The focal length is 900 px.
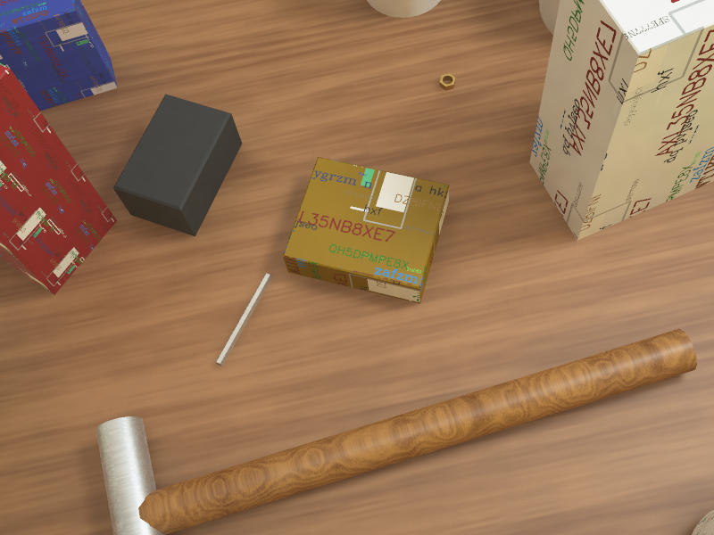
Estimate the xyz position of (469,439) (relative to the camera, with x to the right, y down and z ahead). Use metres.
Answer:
(0.062, 0.095, 0.495)

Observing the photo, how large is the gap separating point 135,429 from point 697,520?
31.2 centimetres

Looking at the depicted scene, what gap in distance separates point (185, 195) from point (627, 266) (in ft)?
0.89

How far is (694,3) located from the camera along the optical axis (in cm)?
39.5

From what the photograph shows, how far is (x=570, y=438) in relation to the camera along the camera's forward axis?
505 millimetres

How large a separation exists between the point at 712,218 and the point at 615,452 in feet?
0.53

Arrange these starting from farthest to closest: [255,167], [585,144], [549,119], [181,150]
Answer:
[255,167] > [181,150] > [549,119] > [585,144]

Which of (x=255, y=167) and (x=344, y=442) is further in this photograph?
(x=255, y=167)

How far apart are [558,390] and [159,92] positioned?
34.0 centimetres

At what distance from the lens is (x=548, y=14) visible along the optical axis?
611 mm

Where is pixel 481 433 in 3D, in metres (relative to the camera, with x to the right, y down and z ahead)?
(0.068, 0.092, 0.493)

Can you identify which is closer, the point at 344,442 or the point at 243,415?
the point at 344,442

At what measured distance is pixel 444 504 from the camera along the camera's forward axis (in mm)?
495

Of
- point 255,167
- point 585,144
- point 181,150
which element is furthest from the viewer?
point 255,167

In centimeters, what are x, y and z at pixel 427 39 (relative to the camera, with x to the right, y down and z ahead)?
(4.9, -15.9, 62.6)

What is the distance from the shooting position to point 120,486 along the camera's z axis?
48.7 centimetres

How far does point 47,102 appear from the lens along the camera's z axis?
620 millimetres

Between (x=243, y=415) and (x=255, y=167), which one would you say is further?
(x=255, y=167)

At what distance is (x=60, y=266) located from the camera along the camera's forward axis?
55.6 cm

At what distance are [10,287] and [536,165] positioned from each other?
0.34m

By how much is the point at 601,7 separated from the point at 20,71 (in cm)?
37.9

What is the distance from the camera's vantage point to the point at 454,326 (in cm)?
53.7

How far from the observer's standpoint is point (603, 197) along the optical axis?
1.675 ft
